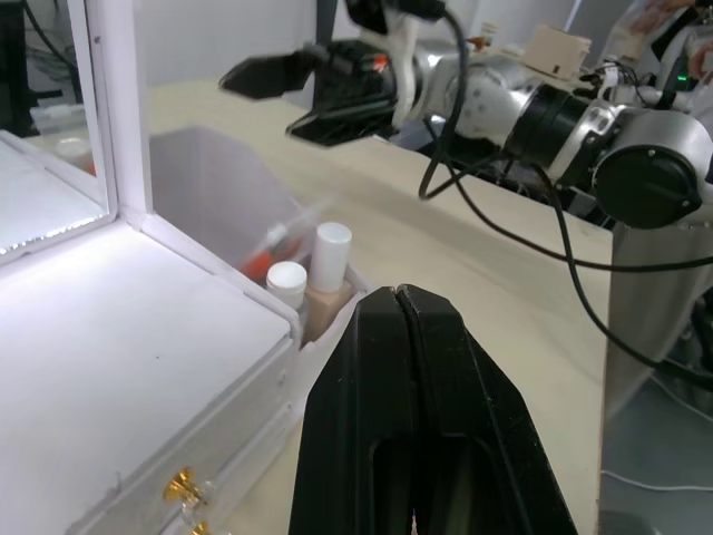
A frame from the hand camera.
- farthest of the spot at (115, 398) and the spot at (635, 206): The spot at (635, 206)
- the spot at (518, 194) depth estimate: 28.0 in
- camera distance the spot at (523, 113) minus the spot at (448, 391): 10.1 in
- depth of the spot at (547, 172): 13.1 in
- estimated depth of the spot at (54, 291): 8.0 in
- true distance the spot at (448, 391) to the spot at (518, 194): 27.9 in
